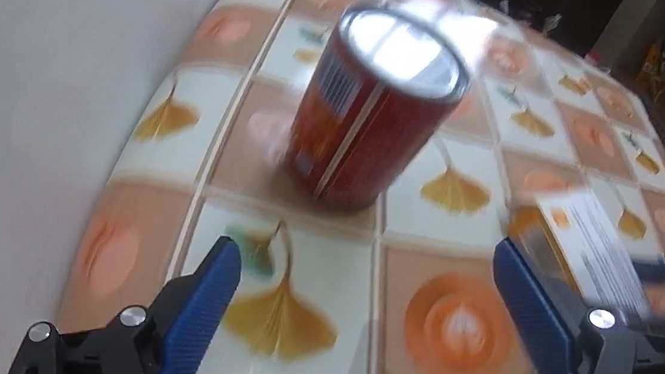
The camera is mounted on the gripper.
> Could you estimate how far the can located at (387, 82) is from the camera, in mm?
142
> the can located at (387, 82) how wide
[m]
0.061
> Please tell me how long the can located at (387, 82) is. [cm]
11.0
